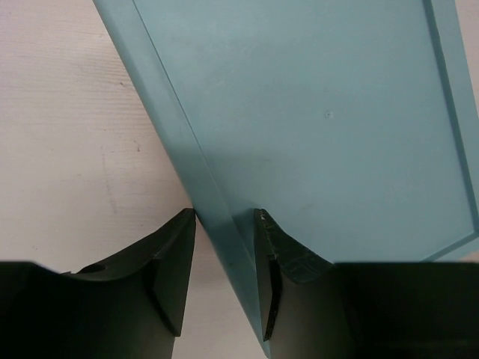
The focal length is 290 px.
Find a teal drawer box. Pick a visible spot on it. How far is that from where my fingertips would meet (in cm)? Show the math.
Where the fingertips would meet: at (223, 215), depth ~ 14.9 cm
Teal drawer box: at (325, 114), depth ~ 14.8 cm
Forward = object depth - fingertip depth = 14.8 - 14.9 = -0.1 cm
Right of the fingertips ~ 5.1 cm
Down from the fingertips ~ -5.1 cm
Distance = sqrt(forward**2 + right**2 + down**2) = sqrt((-0.1)**2 + 5.1**2 + (-5.1)**2) = 7.2 cm
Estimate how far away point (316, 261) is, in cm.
8.1
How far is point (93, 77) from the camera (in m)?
0.257
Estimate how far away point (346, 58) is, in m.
0.144
